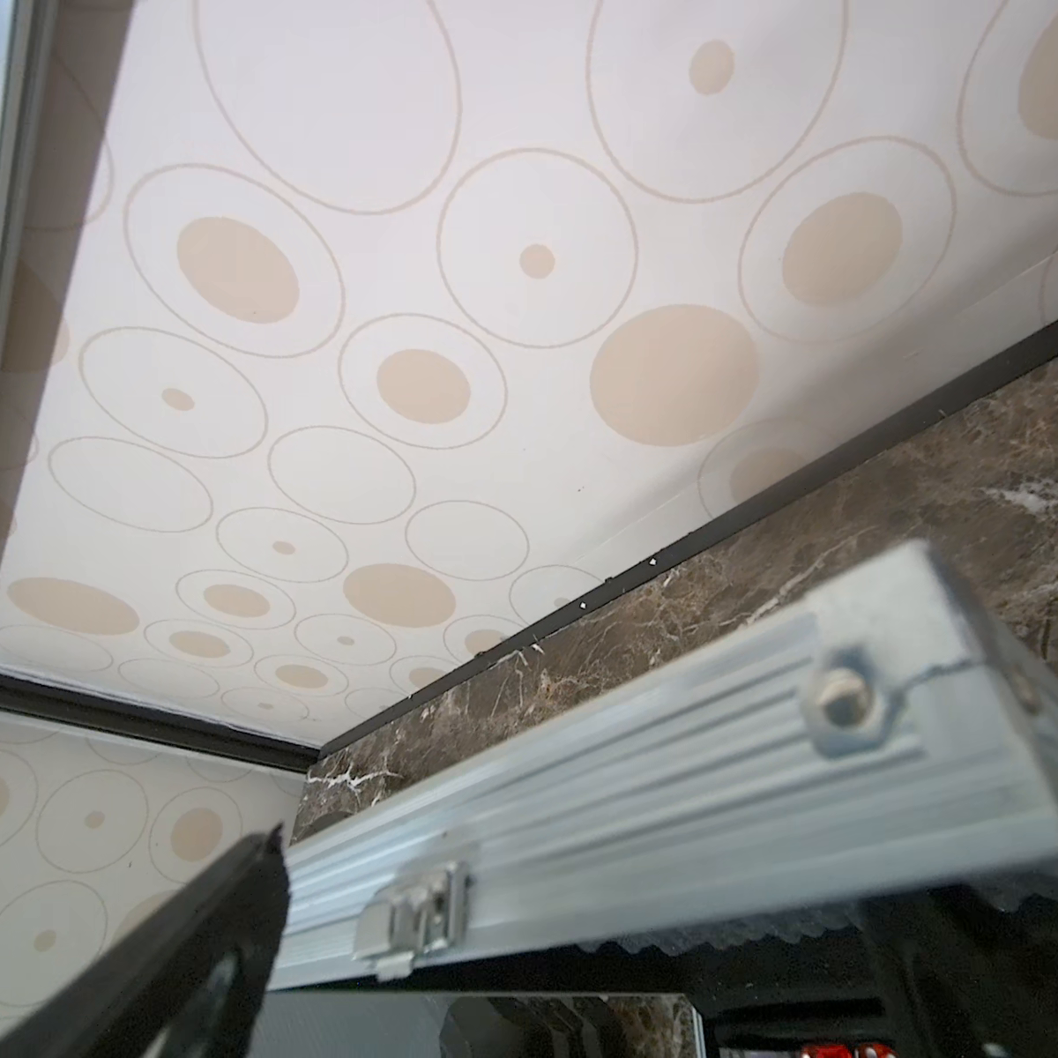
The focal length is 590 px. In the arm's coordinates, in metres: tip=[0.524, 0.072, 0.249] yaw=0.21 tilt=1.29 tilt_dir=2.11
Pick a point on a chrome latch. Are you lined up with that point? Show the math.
Chrome latch: at (430, 931)
Where the gripper would land, going straight down: (573, 863)
Gap right in the picture: about -0.029 m
Gap up in the picture: about -0.007 m
Picture right, in the arm's axes = (cos(yaw), sin(yaw)) = (cos(0.21), sin(0.21)) = (0.978, 0.208)
Picture up, in the arm's axes = (-sin(yaw), cos(yaw)) = (-0.208, 0.978)
Move = gap right * picture right + gap up * picture up = -0.029 * (0.978, 0.208) + (-0.007) * (-0.208, 0.978) = (-0.027, -0.013) m
Goal = tip + move = (0.524, 0.072) + (-0.027, -0.013) = (0.497, 0.059) m
Distance to move = sqrt((-0.027)^2 + (-0.013)^2) = 0.030 m
Lined up (within 0.02 m)? 0.030 >= 0.02, so no
